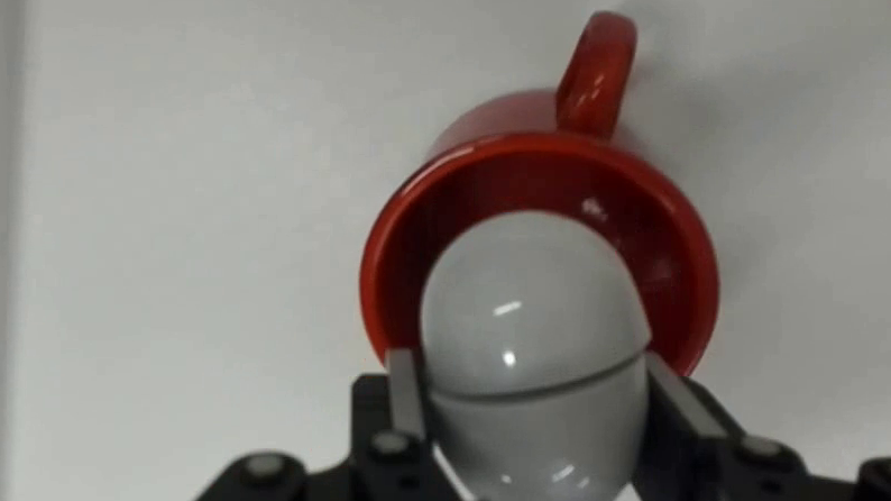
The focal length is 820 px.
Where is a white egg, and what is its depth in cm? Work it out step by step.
Location: (532, 311)
Edge pixels: (426, 371), (644, 371)
Size in the image = 644 − 426 = 218 px
True size ≈ 4.1 cm
Depth = focal length × true size / size in the image = 820 × 4.1 / 218 = 15.4 cm
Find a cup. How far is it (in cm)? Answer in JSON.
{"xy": [542, 146], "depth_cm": 20.4}
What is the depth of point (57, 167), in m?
0.32
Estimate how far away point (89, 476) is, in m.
0.39
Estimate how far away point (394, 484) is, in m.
0.12
